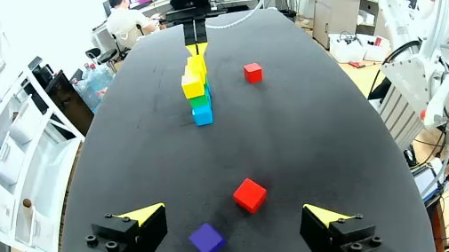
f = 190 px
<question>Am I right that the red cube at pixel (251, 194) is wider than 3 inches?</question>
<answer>No</answer>
